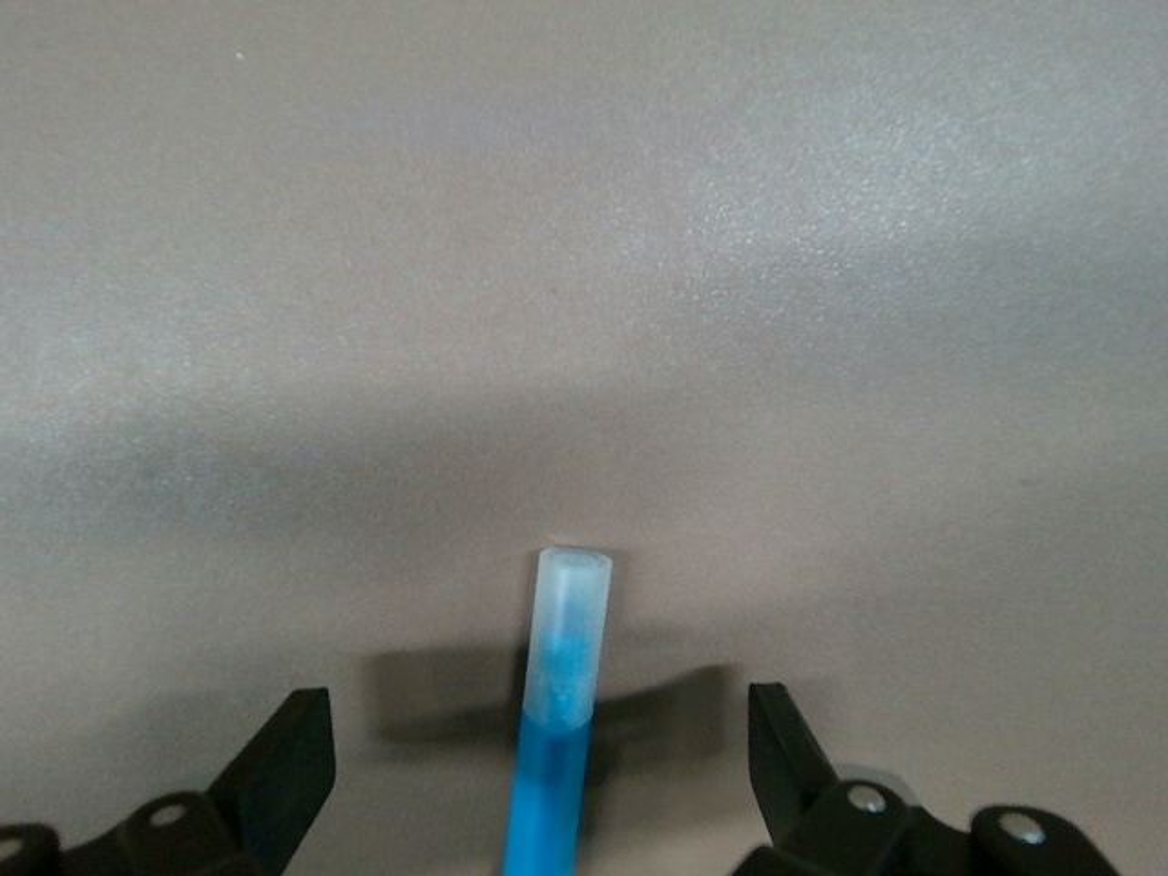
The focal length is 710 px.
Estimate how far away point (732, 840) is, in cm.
16.4
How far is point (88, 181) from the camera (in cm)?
14.4
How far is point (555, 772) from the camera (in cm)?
15.1
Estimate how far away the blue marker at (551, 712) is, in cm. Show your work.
True size ≈ 1.6 cm
Edge pixels: (520, 709), (592, 718)
Size in pixels = √((592 - 520)² + (718 - 709)²) = 73 px
Depth = focal length × true size / size in pixels = 710 × 1.6 / 73 = 15.6 cm
